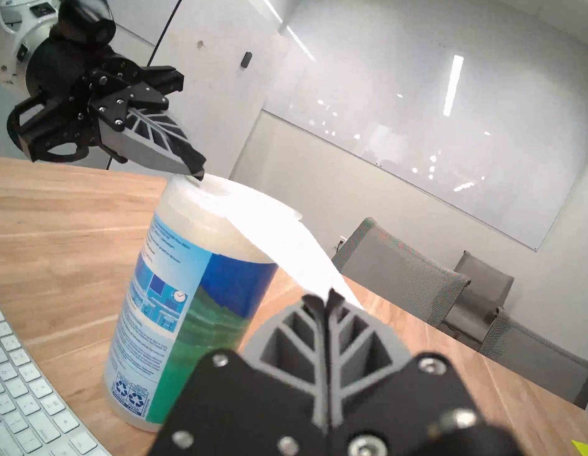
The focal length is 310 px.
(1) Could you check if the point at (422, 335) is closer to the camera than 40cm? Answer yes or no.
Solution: No
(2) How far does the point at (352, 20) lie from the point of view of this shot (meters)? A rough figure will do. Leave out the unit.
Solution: 2.61
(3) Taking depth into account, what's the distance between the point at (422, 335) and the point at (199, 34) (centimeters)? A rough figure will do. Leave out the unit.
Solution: 211
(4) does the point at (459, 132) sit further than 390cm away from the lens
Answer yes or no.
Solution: No
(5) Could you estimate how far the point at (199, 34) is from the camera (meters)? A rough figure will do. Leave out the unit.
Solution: 1.84
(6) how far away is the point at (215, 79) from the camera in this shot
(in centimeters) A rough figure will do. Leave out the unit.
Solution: 215
